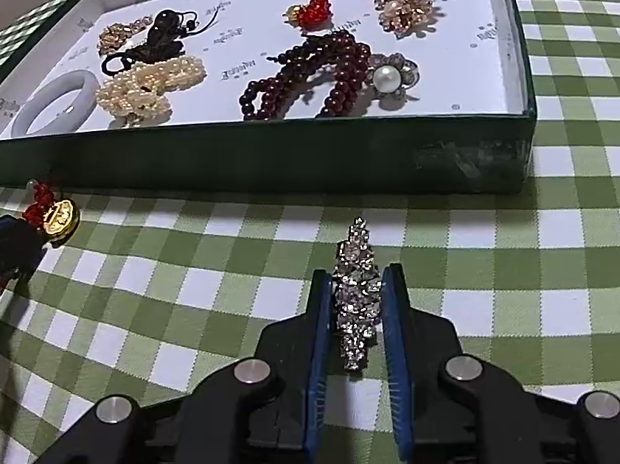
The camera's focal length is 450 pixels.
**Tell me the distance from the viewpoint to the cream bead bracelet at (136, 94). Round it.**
8 inches

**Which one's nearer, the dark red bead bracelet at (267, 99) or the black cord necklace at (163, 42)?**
the dark red bead bracelet

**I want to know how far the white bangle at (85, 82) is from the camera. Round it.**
9 inches

